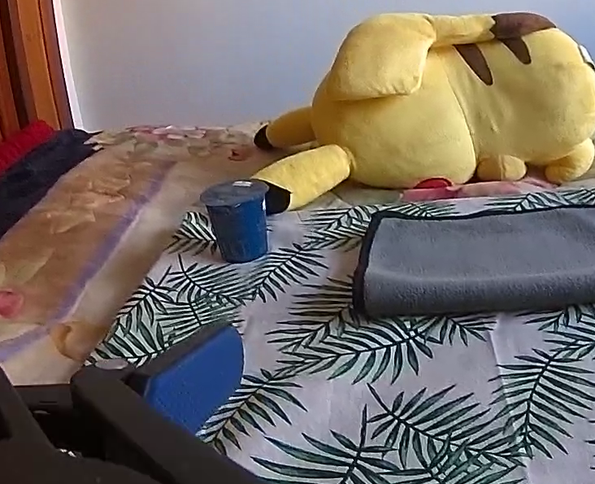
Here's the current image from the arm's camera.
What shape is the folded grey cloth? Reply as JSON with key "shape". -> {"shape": "rectangular"}
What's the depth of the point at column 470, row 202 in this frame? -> Around 622 mm.
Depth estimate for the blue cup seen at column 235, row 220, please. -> Around 557 mm.
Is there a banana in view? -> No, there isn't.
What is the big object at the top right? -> It is a yellow Pikachu plush toy lying down.
